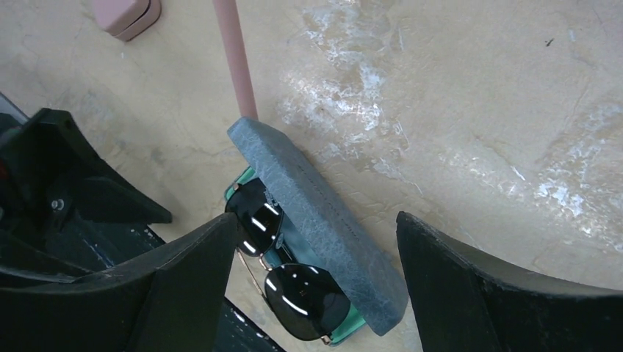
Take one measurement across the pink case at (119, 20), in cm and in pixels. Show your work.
Actual span: about 6.2 cm
Opposite edges: (96, 20), (155, 20)
Span in pixels = 155 - 96 = 59 px
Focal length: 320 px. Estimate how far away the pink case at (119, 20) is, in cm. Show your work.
Depth = focal length * actual span / span in pixels = 320 * 6.2 / 59 = 33.6 cm
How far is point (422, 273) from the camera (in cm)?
11.1
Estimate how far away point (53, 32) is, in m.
0.418
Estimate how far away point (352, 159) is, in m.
0.265
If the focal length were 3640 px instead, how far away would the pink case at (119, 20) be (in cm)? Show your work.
Depth = focal length * actual span / span in pixels = 3640 * 6.2 / 59 = 382.5 cm
